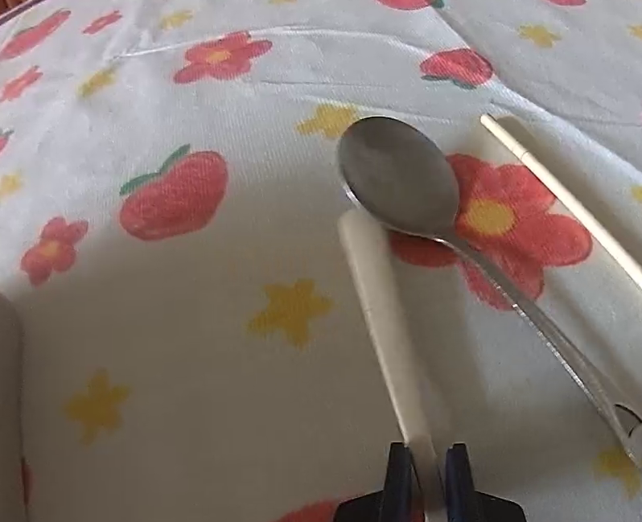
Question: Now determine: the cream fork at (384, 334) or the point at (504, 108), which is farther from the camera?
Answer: the point at (504, 108)

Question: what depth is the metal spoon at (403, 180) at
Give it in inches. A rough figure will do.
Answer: 6 inches

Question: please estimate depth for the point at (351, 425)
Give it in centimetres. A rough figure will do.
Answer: 13 centimetres

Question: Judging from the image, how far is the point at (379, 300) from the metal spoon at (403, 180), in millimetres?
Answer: 43 millimetres

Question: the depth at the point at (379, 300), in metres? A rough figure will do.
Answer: 0.15 metres

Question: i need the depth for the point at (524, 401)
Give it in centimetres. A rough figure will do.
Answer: 13 centimetres

